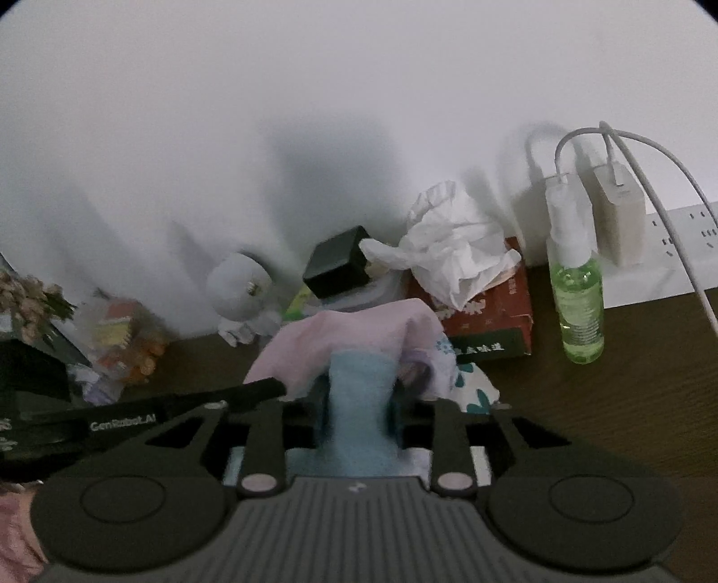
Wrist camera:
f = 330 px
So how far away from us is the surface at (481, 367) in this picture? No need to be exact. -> ~9 in
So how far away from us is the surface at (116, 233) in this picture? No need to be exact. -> ~18 in
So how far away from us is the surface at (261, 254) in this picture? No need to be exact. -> ~15 in
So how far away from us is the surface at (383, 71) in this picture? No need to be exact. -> ~8 in
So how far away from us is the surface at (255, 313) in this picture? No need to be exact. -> ~16 in
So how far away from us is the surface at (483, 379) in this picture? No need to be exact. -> ~8 in
